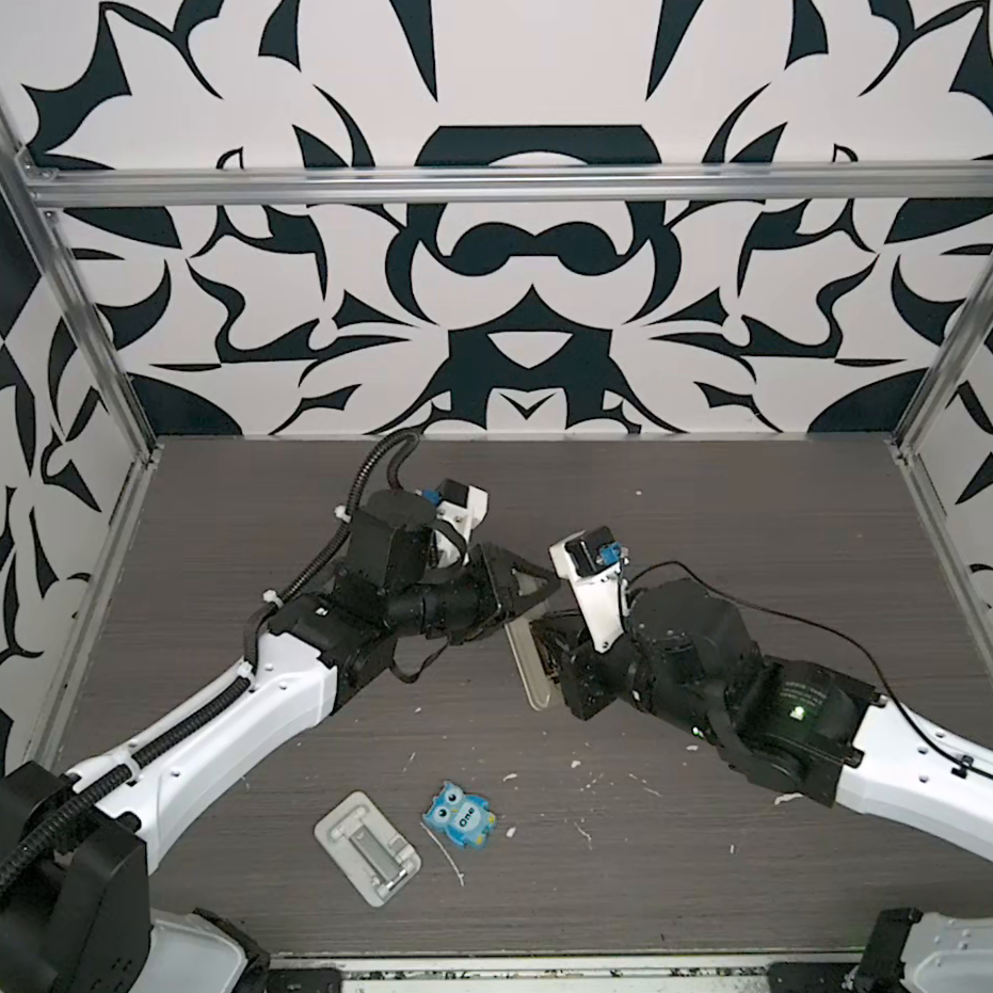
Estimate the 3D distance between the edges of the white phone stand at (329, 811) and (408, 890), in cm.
11.5
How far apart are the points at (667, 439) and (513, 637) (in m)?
0.635
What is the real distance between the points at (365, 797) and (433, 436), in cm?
58.9
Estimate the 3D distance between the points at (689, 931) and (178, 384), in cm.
98.3
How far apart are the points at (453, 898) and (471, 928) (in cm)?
3.4
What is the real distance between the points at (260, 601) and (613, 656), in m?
0.279
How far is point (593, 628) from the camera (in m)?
0.629
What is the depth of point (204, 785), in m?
0.496
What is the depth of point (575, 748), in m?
0.918
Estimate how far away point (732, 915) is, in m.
0.809
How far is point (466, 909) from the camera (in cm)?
81.7
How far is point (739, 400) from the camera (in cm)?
124.1
